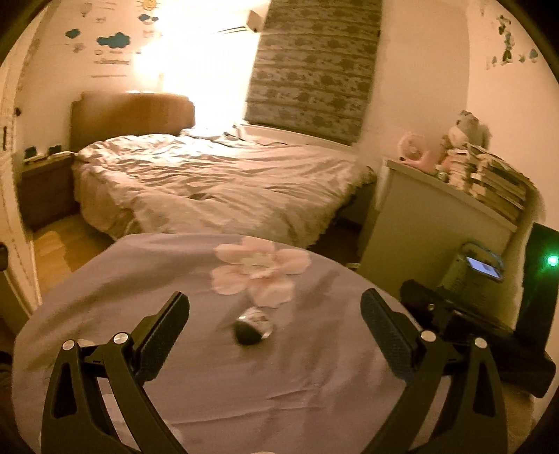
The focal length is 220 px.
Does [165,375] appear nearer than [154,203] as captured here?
Yes

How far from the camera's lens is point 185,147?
1799mm

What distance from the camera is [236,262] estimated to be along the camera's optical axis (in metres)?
0.34

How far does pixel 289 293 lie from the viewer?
294 mm

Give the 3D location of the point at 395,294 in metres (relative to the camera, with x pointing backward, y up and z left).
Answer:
(-0.736, -0.240, -0.481)

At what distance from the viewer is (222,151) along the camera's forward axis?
1.79m

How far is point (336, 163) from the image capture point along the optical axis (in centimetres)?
146.5

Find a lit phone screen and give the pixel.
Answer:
(484, 269)

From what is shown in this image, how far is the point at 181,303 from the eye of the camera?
101 millimetres

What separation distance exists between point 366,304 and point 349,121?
1.91 meters

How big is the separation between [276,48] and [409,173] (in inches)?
80.04

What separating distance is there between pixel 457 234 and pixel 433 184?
7.96 inches

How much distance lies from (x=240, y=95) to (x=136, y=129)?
3.862 feet

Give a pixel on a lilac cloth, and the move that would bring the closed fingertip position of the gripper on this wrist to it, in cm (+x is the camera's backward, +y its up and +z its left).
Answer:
[147,279], offset (-12.5, -2.9, 17.5)

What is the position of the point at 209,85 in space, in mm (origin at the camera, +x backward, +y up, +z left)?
(-2096, 1813, 802)

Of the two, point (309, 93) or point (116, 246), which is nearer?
point (116, 246)

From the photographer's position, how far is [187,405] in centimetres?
13.7

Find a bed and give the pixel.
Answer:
(217, 182)

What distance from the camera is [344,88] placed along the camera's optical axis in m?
1.51
